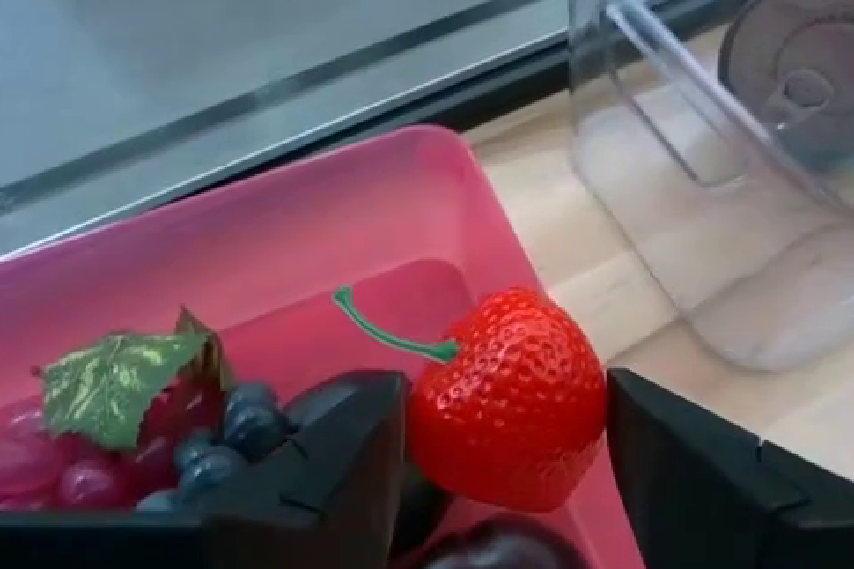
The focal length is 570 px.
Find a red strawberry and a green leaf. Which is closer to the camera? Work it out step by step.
Red strawberry: pixel (509, 397), depth ~ 9.3 cm
Green leaf: pixel (113, 379), depth ~ 17.1 cm
Depths: 9.3 < 17.1
Closer: red strawberry
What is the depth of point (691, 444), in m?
0.075
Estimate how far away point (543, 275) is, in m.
0.244
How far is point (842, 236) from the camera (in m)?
0.136
